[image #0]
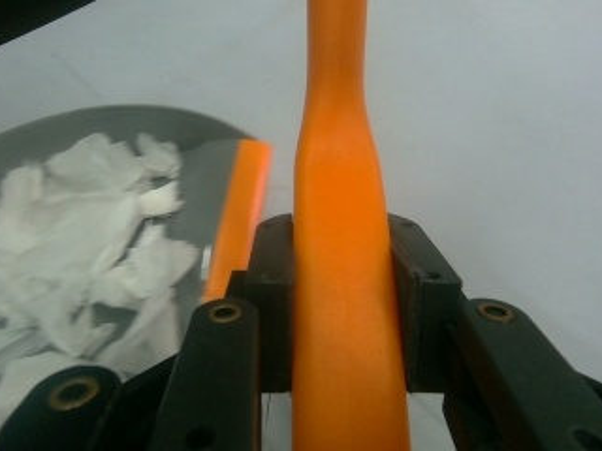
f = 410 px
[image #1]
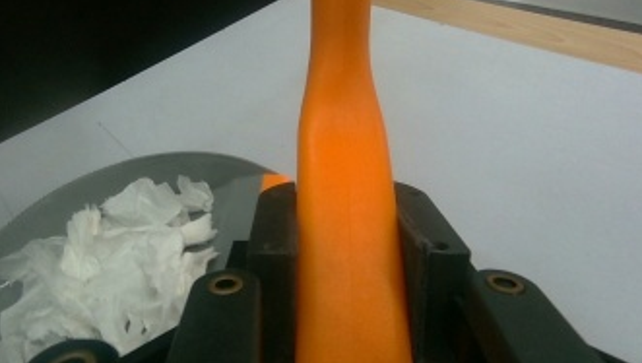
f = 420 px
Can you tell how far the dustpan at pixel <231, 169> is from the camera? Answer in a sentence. From where the picture was taken, the dustpan at pixel <231, 169> is about 25.2cm away.
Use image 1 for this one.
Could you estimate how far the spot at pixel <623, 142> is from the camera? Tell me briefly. The spot at pixel <623, 142> sits 26.9cm from the camera.
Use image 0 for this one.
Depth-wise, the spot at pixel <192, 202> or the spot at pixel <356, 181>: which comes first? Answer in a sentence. In the comparison between the spot at pixel <192, 202> and the spot at pixel <356, 181>, the closer to the camera is the spot at pixel <356, 181>.
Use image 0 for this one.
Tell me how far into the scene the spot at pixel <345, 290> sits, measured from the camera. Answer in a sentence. Looking through the camera, the spot at pixel <345, 290> is about 8.5cm away.
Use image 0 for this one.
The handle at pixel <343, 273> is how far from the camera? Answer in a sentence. Looking through the camera, the handle at pixel <343, 273> is about 8.6cm away.
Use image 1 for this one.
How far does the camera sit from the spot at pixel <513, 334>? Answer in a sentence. The spot at pixel <513, 334> lies at roughly 5.9cm from the camera.
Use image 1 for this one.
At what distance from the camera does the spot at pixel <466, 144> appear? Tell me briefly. The spot at pixel <466, 144> is at a depth of 28.3cm.
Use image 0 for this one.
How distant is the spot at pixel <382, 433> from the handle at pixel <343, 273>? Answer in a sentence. A string stretched from the handle at pixel <343, 273> to the spot at pixel <382, 433> would measure 3.1cm.
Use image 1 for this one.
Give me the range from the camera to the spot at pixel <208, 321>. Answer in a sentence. In camera coordinates, the spot at pixel <208, 321> has a depth of 6.1cm.
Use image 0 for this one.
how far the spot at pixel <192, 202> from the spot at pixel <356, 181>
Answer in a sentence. As the crow flies, the spot at pixel <192, 202> to the spot at pixel <356, 181> is 12.3cm.
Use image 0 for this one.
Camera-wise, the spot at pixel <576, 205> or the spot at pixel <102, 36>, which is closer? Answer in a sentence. Weighing the spot at pixel <576, 205> against the spot at pixel <102, 36> for camera distance, the nearer is the spot at pixel <576, 205>.
